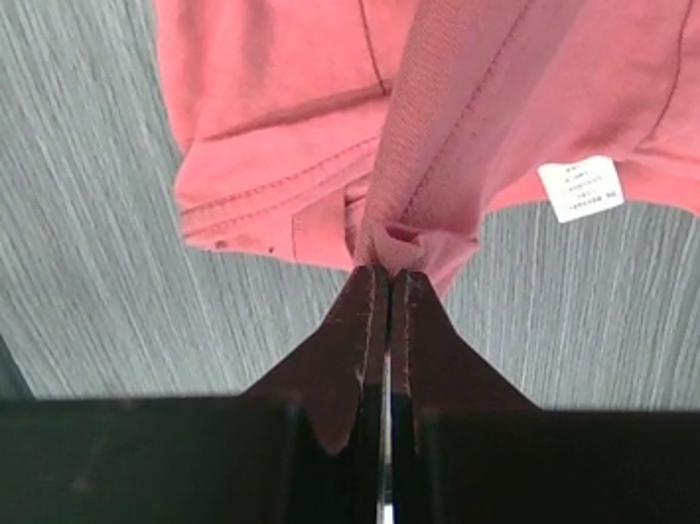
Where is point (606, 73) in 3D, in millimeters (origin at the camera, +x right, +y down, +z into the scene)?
(84, -61, 242)

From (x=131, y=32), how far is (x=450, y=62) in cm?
12.8

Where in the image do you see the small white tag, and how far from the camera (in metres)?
[580, 188], 0.270 metres

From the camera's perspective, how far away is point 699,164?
0.259 meters

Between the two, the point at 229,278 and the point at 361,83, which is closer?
the point at 361,83

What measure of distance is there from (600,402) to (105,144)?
260 mm

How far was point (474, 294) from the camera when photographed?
0.326 meters

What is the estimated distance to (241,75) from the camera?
235mm

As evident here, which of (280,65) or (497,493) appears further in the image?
(280,65)

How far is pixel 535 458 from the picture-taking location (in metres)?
0.034

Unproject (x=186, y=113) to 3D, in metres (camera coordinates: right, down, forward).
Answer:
(-0.052, -0.048, 0.247)

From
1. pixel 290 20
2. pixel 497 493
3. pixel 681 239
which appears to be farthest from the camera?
pixel 681 239

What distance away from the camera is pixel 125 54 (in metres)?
0.245

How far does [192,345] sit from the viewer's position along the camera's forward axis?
34.2 centimetres

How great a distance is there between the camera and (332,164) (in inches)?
10.11

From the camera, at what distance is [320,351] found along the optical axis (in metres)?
0.099

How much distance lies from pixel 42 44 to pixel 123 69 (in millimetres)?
25

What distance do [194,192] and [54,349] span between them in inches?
4.90
